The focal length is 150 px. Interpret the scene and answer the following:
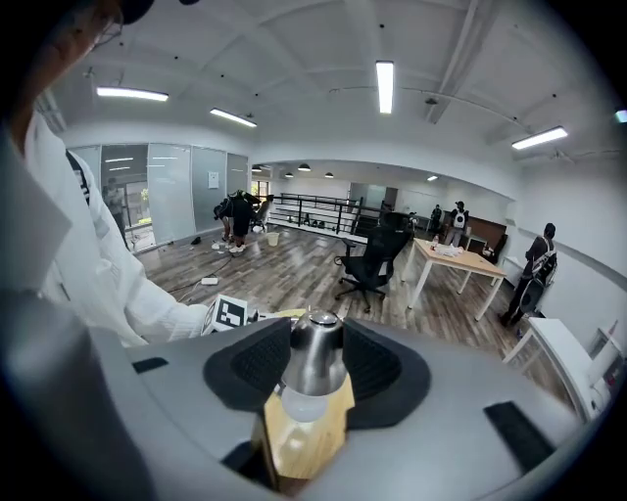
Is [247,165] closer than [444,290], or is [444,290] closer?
[444,290]

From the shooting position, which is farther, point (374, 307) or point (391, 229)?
point (374, 307)

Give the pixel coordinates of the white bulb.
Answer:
(302, 403)

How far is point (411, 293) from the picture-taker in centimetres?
195.0

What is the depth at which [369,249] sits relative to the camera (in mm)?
1360

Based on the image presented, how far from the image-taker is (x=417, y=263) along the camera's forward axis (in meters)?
2.961

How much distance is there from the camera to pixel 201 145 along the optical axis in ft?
9.476

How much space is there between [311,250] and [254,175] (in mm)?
4539

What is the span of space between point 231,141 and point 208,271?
13.498 feet

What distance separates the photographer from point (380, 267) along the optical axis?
1.433m

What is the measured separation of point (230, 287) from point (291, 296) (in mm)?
826

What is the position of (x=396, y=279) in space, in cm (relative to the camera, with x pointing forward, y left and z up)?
(230.8, -137.7, -55.5)

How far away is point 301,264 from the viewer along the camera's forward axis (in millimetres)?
2553

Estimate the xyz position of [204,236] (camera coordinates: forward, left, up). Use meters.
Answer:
(3.478, 3.030, 0.289)

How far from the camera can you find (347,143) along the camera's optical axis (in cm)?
333.9

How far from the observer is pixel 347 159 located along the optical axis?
3512 millimetres

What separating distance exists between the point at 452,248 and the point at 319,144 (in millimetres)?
3922

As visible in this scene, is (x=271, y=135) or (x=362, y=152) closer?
(x=362, y=152)
